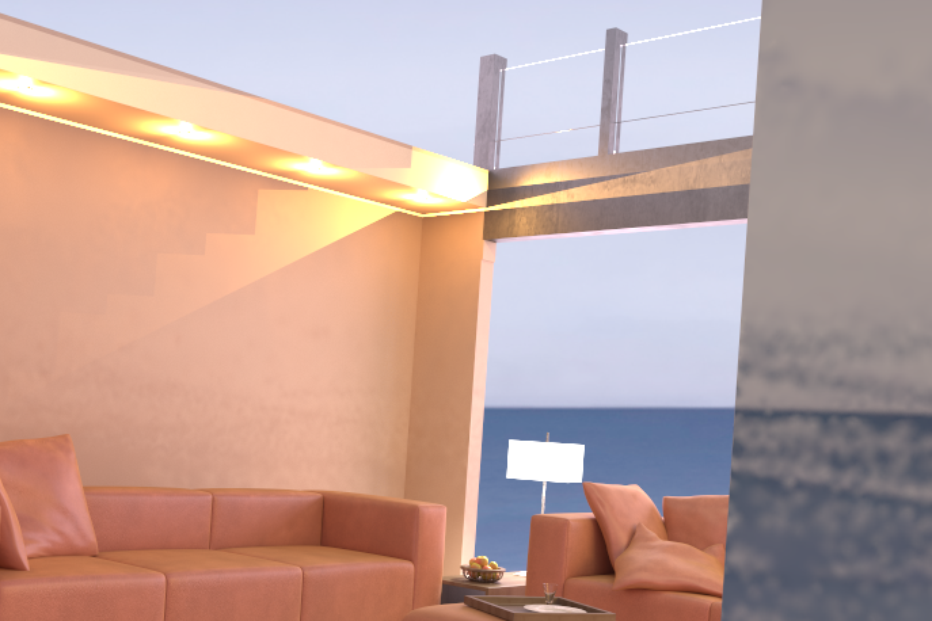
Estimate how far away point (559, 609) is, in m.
4.623
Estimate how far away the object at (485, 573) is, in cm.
628.1
